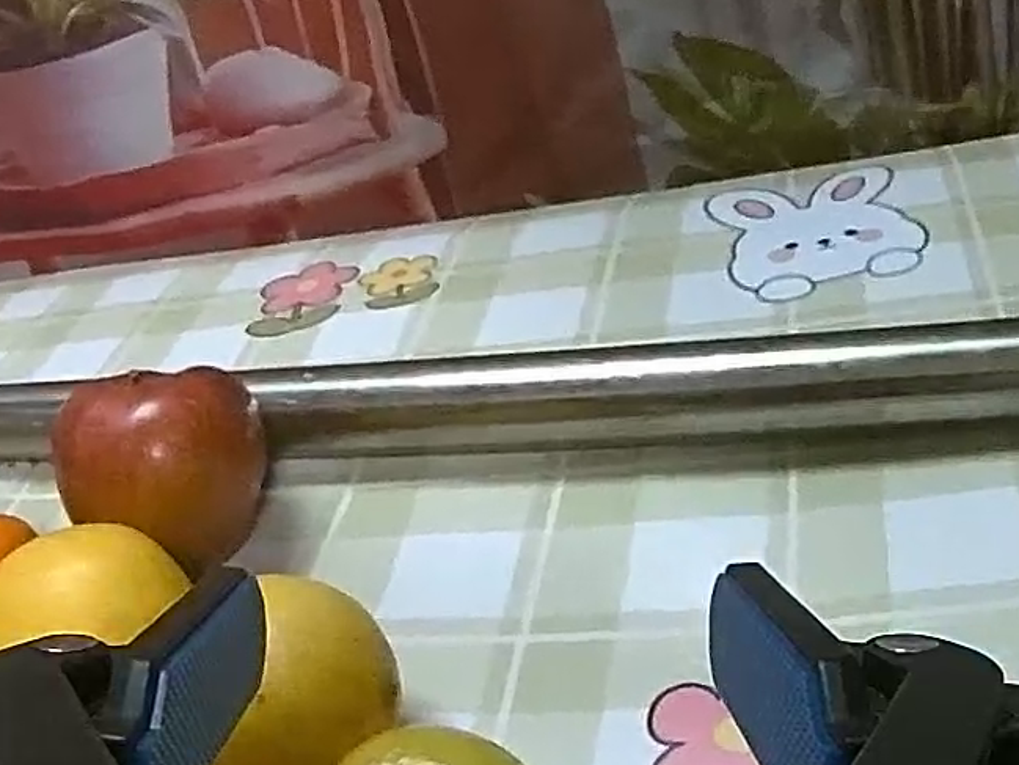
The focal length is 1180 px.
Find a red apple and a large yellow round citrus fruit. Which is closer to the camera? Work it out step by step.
Red apple: at (159, 451), depth ≈ 30.3 cm
Large yellow round citrus fruit: at (324, 699), depth ≈ 23.0 cm
Depths: 23.0 < 30.3
Closer to the camera: large yellow round citrus fruit
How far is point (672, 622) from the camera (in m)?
0.274
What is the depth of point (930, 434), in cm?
30.0
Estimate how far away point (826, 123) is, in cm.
64.6
